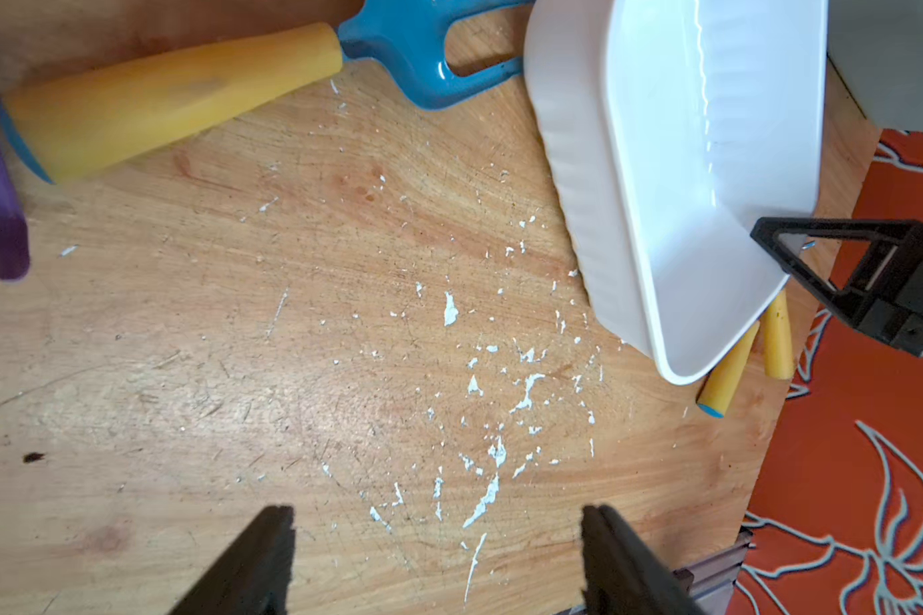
How far to the left or right of where the gripper is pointing is the shallow white plastic tub at [686, 127], in millimeters? Right 186 mm
Give the two-axis move, ignoring depth, that centers the gripper on the hand rake at [200, 93]. (in millimeters) Left 74 mm; up 71 mm
What's the forward offset of the shallow white plastic tub at [686, 127] from the fingertips along the tool axis, in millimeters? 275 mm
Tell me whether the jaws would still fall short of the hand rake at [200, 93] once pushed 170 mm along their axis. No
Tell me whether the shallow white plastic tub at [686, 127] is above or below the gripper axis in the wrist view, and how far. (in millimeters) Up 28 mm
